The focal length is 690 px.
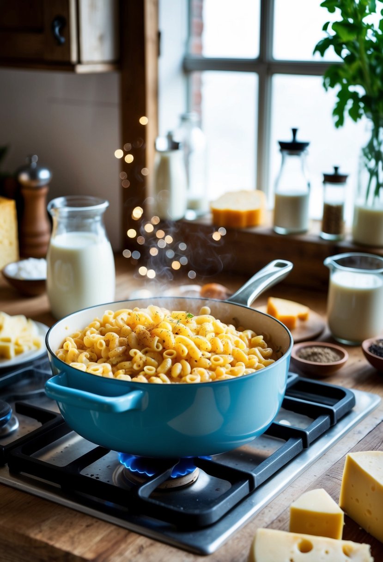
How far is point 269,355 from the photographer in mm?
1032

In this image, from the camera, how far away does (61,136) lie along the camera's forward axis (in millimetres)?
2213

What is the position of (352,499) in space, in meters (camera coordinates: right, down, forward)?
(0.21, 0.29, 0.91)

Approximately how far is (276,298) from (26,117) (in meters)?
1.15

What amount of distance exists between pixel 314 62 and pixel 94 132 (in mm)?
695

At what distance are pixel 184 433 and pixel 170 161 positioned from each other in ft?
3.96

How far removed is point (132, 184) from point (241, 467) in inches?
48.0

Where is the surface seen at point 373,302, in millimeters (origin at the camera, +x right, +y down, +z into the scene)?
(391, 46, 1477)

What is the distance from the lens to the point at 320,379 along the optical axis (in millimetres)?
1346

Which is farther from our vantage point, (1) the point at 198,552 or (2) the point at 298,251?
(2) the point at 298,251

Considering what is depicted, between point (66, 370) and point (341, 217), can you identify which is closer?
point (66, 370)

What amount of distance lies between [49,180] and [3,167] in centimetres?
47

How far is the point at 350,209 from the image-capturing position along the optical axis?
201 centimetres

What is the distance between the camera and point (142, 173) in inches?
80.9

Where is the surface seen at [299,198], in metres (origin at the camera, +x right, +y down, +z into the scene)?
(0.29, -0.22, 1.82)

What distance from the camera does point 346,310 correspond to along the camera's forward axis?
149 centimetres

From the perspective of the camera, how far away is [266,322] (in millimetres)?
1089

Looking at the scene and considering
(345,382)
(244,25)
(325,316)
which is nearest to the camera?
(345,382)

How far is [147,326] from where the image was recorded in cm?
101

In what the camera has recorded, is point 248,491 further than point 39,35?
No

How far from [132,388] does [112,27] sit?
1.36 metres

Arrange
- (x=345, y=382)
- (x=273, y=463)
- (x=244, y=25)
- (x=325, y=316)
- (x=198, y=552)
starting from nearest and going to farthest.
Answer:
1. (x=198, y=552)
2. (x=273, y=463)
3. (x=345, y=382)
4. (x=325, y=316)
5. (x=244, y=25)

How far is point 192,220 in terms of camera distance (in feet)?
6.65
